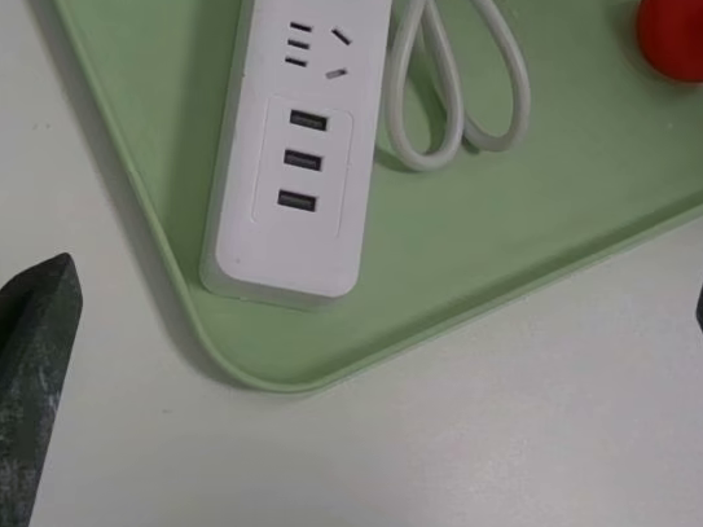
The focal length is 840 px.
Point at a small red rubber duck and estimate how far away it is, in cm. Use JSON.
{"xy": [701, 23], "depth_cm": 33.8}
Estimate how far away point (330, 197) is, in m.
0.273
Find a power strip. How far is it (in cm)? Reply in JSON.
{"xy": [303, 95], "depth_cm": 27.6}
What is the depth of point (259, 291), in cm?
27.5
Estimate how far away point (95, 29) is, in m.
0.290
